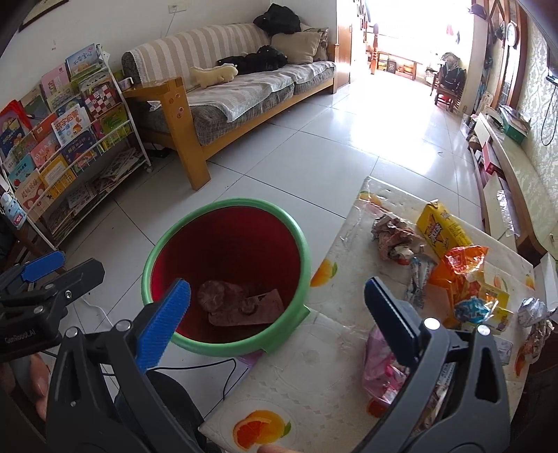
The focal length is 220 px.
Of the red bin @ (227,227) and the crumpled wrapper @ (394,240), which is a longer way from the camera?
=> the red bin
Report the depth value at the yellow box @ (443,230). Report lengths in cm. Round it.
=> about 27 centimeters
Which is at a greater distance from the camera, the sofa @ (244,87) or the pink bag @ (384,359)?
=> the sofa
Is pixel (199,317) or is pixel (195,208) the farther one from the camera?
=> pixel (195,208)
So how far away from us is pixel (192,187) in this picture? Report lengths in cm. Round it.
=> about 109 centimeters
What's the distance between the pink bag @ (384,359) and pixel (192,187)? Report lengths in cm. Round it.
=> about 113 centimeters
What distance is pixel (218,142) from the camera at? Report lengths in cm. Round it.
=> about 106 centimeters
